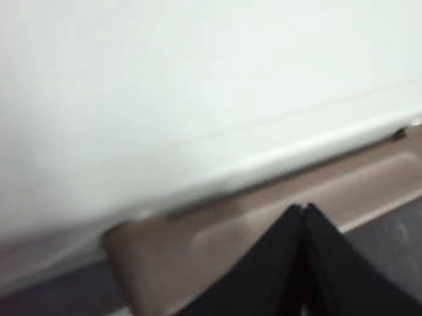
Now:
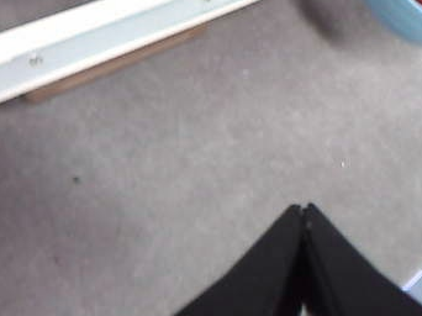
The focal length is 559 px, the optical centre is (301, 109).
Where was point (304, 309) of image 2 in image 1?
on the gripper
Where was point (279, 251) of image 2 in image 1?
on the gripper
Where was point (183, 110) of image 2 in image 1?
out of view
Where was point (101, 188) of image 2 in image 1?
out of view
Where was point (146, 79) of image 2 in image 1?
out of view
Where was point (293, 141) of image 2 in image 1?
out of view
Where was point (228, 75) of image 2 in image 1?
out of view
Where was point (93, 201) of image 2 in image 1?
out of view
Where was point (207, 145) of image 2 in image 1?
out of view
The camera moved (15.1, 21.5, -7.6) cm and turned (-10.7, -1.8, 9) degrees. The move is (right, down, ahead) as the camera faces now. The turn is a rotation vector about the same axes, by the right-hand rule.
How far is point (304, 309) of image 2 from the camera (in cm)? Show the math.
In image 1: it moves with the camera, so can't triangulate
Depth by eye ≈ 12.1 cm
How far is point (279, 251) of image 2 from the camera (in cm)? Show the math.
In image 1: it moves with the camera, so can't triangulate
Depth by eye ≈ 10.5 cm
